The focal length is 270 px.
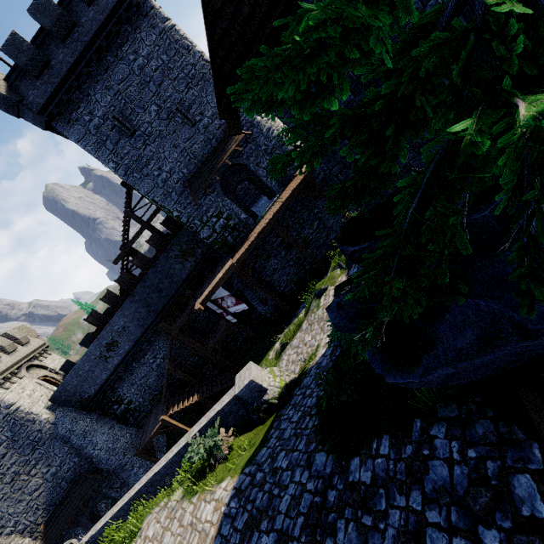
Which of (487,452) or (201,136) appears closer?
(487,452)

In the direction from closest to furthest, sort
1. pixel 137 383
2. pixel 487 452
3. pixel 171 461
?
pixel 487 452
pixel 171 461
pixel 137 383

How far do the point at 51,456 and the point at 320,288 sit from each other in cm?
2399

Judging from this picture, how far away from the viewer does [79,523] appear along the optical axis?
840 inches

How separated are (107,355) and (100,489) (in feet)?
34.5

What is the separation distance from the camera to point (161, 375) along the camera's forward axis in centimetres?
2412

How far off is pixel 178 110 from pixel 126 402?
78.0 ft

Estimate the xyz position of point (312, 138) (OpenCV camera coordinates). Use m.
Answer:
(0.45, -1.48, 3.02)

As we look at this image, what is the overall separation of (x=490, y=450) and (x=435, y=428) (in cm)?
78

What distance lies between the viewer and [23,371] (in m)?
22.8

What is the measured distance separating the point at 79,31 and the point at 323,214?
18.7m

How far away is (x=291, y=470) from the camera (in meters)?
6.75

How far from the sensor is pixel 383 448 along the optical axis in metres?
5.12

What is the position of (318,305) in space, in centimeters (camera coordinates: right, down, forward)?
(237, 172, 1393)

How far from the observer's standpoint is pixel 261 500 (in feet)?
22.0

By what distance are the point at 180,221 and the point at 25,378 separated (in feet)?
60.7

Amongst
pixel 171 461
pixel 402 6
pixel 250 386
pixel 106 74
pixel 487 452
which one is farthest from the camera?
pixel 106 74

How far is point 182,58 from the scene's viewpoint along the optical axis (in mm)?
17484

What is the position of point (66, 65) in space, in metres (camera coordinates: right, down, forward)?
(-12.07, -12.12, 16.00)

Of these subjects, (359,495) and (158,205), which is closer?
(359,495)

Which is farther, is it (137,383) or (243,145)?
(137,383)

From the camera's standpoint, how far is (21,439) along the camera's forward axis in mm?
19797

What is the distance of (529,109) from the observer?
142cm
